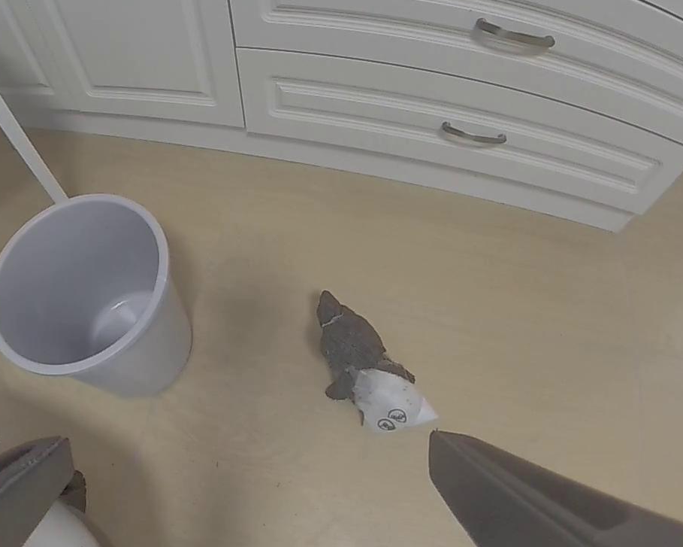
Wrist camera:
> Report the point-to-point distance between the spot at (468, 197) and the spot at (384, 310). Give it in inches. Number only.
12.2
> How far does the spot at (384, 310) lie from the point of view of this shot? Give it in inches. Number only.
25.5
> i need the depth for the spot at (551, 388)
Give it in inches. Number only.
24.4
